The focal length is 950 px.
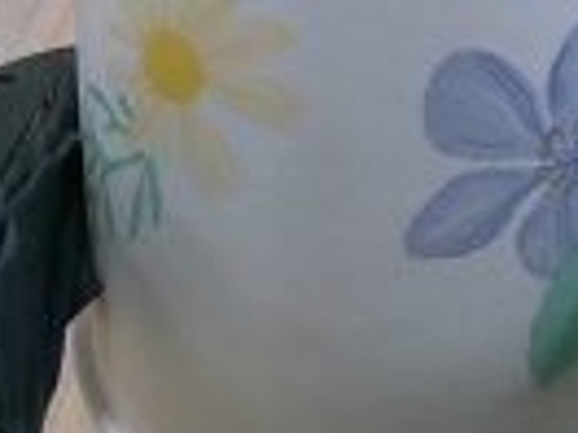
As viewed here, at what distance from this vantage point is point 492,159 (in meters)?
0.069

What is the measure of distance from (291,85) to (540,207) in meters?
0.021

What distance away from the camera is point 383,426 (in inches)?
3.24

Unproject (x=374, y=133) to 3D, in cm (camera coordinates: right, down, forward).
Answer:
(0.6, -0.6, 6.8)

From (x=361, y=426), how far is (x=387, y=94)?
0.031 meters

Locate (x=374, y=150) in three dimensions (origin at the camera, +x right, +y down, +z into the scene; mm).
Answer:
(6, -5, 68)

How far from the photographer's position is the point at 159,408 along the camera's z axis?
0.297ft

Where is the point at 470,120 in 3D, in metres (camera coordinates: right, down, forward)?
(0.013, -0.007, 0.067)

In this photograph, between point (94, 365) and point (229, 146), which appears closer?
point (229, 146)

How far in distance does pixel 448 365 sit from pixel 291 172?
0.022 meters

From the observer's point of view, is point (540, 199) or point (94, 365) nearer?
point (540, 199)

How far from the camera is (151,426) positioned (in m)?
0.093

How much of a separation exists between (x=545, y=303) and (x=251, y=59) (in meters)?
0.032

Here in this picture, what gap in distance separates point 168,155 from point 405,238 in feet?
0.064

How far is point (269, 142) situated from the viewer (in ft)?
0.229

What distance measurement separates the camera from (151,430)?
9.3 centimetres

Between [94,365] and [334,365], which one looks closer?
[334,365]

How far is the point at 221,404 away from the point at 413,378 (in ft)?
0.057

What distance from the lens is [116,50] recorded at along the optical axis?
0.244ft

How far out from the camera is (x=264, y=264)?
0.247ft

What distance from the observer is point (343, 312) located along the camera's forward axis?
76mm
